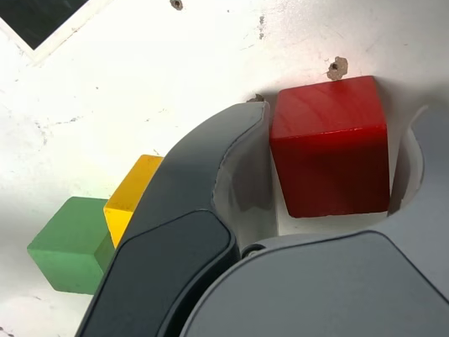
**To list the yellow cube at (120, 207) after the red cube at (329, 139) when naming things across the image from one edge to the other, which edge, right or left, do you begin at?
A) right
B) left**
A

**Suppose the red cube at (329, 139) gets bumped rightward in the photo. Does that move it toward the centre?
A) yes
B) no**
B

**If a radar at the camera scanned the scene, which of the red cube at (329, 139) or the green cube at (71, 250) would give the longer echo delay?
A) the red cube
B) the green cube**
B

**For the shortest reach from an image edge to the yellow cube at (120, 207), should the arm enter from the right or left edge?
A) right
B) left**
B

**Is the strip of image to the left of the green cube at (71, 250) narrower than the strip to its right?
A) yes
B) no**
A

